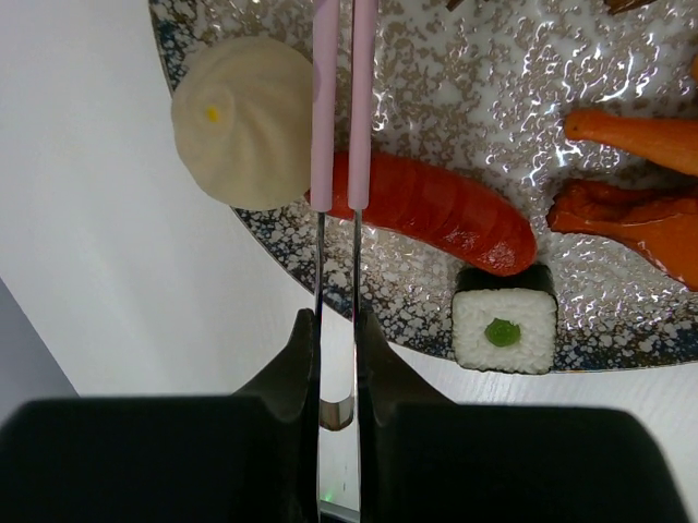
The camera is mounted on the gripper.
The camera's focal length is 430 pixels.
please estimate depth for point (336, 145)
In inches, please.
6.8 inches.
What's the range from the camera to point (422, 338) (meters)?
0.209 meters.
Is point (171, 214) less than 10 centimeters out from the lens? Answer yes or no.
No.
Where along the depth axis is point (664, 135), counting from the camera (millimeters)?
125 millimeters.
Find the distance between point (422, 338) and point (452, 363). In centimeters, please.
4.3 centimeters.
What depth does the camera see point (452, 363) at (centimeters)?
24.1 centimeters.
